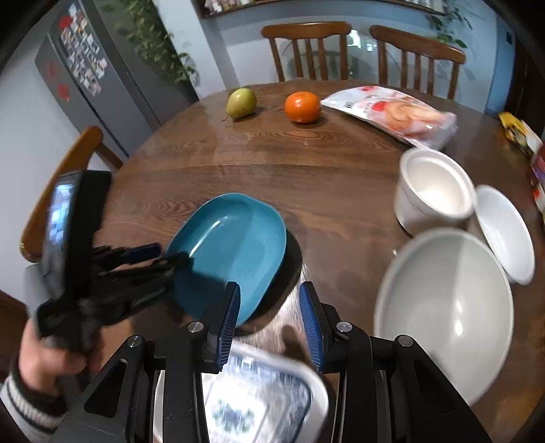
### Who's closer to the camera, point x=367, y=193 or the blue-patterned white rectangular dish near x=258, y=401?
the blue-patterned white rectangular dish near x=258, y=401

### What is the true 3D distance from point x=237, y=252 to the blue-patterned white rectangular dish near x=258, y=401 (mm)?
153 mm

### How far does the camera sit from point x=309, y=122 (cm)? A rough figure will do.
32 cm

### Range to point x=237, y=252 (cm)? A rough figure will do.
22 cm

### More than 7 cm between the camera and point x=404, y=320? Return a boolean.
true

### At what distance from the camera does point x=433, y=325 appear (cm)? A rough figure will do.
14 cm

